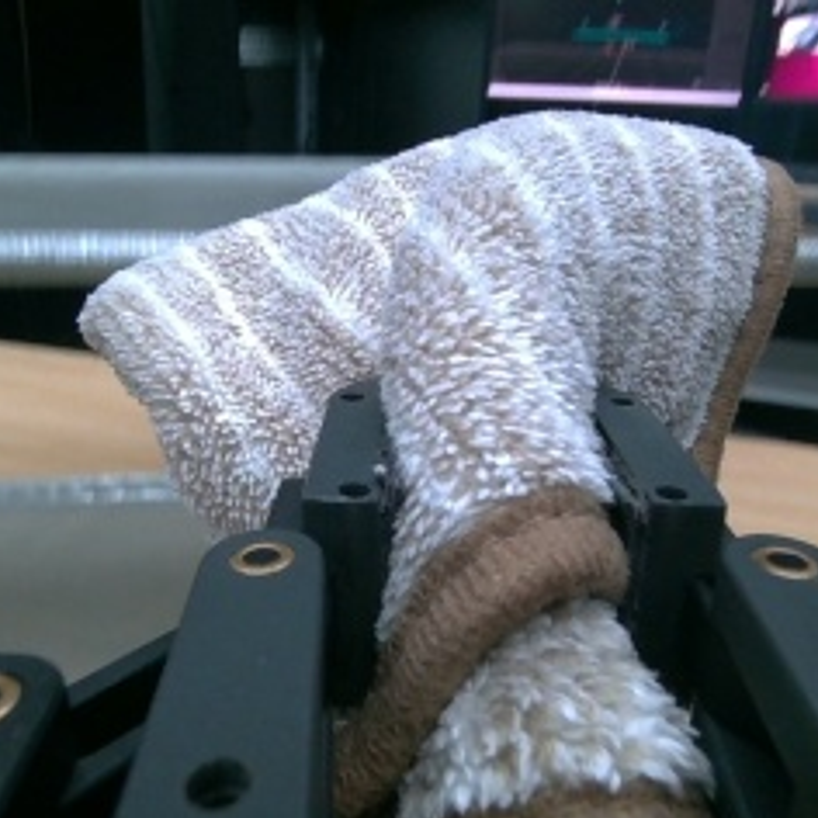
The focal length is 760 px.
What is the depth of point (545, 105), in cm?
163.8
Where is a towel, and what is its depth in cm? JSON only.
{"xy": [549, 258], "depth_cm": 10.8}
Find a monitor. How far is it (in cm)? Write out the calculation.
Position in the image: (636, 53)
Edge pixels: (490, 53), (750, 53)
Span in pixels = 750 - 490 = 260 px
Real span ≈ 53.3 cm
Depth = focal length * real span / span in pixels = 760 * 53.3 / 260 = 155.8 cm
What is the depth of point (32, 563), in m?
0.396
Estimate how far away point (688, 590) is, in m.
0.078
